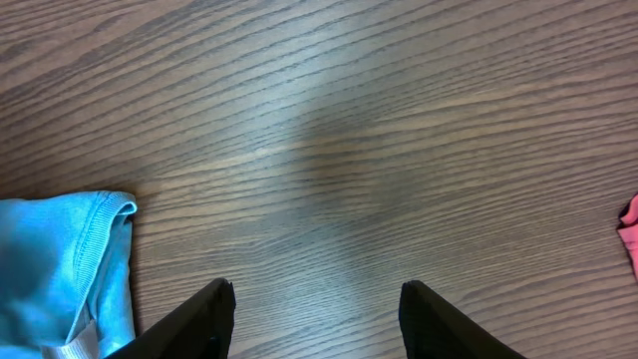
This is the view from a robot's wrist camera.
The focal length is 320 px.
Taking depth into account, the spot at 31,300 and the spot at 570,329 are 0.453 meters apart.
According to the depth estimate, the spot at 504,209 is 0.263 meters from the camera.
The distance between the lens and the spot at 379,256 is 0.273 meters.
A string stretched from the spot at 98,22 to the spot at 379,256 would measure 0.281 meters.
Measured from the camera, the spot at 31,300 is 0.249 meters away.
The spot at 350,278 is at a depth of 0.277 meters.
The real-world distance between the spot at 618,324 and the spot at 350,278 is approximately 0.243 meters.
